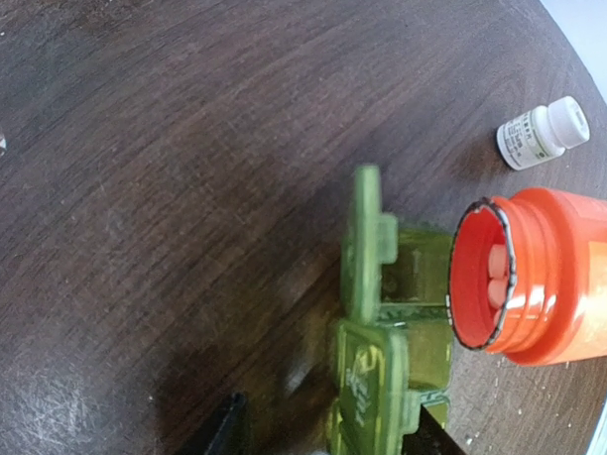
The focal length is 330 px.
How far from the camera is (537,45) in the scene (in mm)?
234

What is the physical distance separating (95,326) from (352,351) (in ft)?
0.247

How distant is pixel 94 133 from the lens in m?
0.094

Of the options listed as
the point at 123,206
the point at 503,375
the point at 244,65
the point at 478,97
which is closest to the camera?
the point at 123,206

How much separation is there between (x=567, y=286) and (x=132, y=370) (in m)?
0.121

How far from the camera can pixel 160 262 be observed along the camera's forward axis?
96mm

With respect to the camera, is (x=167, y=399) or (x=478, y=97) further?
(x=478, y=97)

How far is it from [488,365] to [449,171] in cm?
9.6

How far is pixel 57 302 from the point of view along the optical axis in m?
0.081

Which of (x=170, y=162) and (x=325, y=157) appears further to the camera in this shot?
(x=325, y=157)

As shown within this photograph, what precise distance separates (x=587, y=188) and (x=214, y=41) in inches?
11.80

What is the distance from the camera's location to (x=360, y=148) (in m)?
0.130

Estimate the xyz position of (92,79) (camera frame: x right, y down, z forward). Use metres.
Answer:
(-0.076, -0.053, 0.096)

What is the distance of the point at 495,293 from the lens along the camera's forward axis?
70 millimetres

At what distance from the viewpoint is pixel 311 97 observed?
0.414ft

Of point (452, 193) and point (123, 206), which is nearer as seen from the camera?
point (123, 206)

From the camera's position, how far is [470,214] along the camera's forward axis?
8.3 centimetres

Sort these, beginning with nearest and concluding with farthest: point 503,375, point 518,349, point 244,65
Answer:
point 518,349
point 244,65
point 503,375

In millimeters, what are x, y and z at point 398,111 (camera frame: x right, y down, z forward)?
(43, -53, 142)

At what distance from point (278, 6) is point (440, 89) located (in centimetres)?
9.2

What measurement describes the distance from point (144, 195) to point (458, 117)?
0.500 feet

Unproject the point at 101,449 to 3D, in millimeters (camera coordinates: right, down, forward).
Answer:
(-65, 69, 76)

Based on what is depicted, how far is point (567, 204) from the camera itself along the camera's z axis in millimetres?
68
